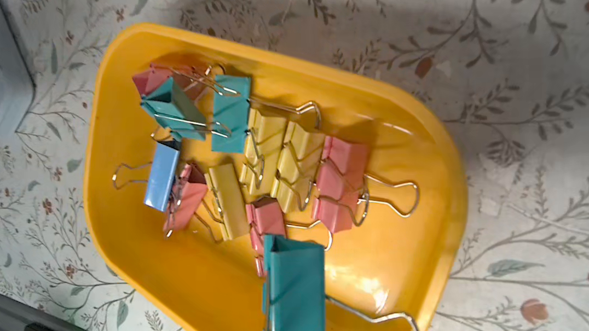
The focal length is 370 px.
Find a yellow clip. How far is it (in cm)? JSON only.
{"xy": [223, 179], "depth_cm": 26.4}
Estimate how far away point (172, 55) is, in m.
0.262
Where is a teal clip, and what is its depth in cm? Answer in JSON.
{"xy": [234, 102], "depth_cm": 25.8}
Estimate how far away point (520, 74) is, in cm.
18.3
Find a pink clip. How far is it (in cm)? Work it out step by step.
Location: (190, 186)
Edge pixels: (179, 229), (196, 167)
Size in pixels = √((196 - 179)² + (229 - 167)²) = 64 px
Actual size ≈ 5.0 cm
Depth = focal length · actual size / size in pixels = 370 · 5.0 / 64 = 28.9 cm
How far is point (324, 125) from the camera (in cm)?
23.7
